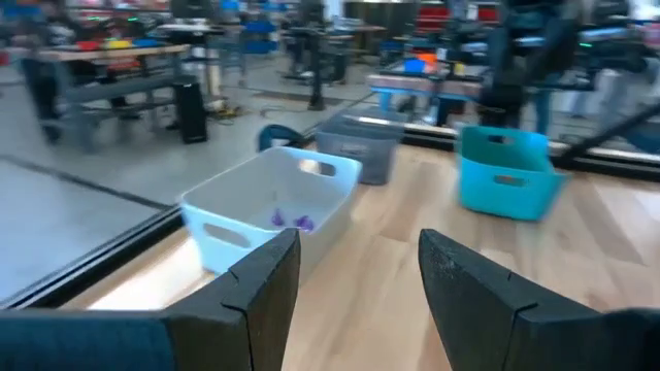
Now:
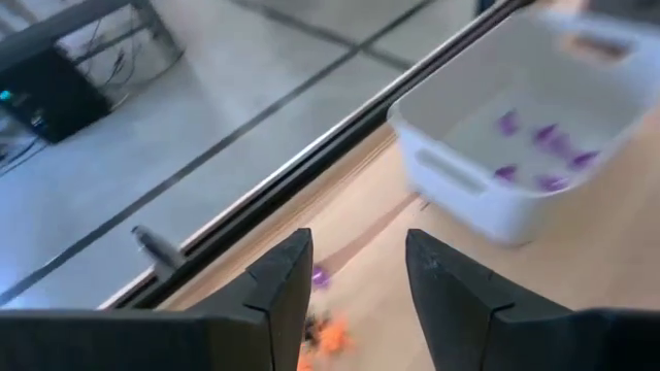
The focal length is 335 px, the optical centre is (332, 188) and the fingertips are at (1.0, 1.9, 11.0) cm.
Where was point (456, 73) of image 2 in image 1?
[235, 179]
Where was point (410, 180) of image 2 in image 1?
[203, 262]
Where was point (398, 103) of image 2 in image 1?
[186, 194]
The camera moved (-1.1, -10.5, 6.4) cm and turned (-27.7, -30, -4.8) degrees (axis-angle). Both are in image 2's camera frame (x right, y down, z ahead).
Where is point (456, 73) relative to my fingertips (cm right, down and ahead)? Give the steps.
In image 1: (235, 179)
Lens distortion: small
Corrected for the turn = (235, 179) rotated by (27.7, 30, 4.8) degrees = (426, -4)
Disparity in y = -4 - 73 = -77 px
Pixels from centre = -4 - 188 = -192 px
Depth = (focal length * move down - pixels from centre * move ahead) / disparity = (335 * (-10.5) - (-192) * 6.4) / (-77) = (-3517.5 - (-1228.8)) / (-77) = -2288.7 / (-77) = 29.7 cm
Right of the camera = (x - centre x) * depth / focal length = (456 - 332) * 29.7 / 335 = 11.0 cm
Down from the camera = (y - centre y) * depth / focal length = (73 - 188) * 29.7 / 335 = -10.2 cm
Offset = (right, down, depth) - fingertips = (11.0, -10.2, 29.7) - (1.0, 1.9, 11.0) = (10.0, -12.1, 18.7) cm
Is that point where the fingertips would close? no
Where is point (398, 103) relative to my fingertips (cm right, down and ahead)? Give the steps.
In image 1: (186, 194)
Lens distortion: small
Corrected for the turn = (186, 194) rotated by (27.7, 30, 4.8) degrees = (375, 17)
Disparity in y = 17 - 103 = -86 px
Pixels from centre = 17 - 188 = -171 px
Depth = (focal length * move down - pixels from centre * move ahead) / disparity = (335 * (-10.5) - (-171) * 6.4) / (-86) = (-3517.5 - (-1094.4)) / (-86) = -2423.1 / (-86) = 28.2 cm
Right of the camera = (x - centre x) * depth / focal length = (398 - 332) * 28.2 / 335 = 5.6 cm
Down from the camera = (y - centre y) * depth / focal length = (103 - 188) * 28.2 / 335 = -7.2 cm
Offset = (right, down, depth) - fingertips = (5.6, -7.2, 28.2) - (1.0, 1.9, 11.0) = (4.6, -9.1, 17.2) cm
Is that point where the fingertips would close? no
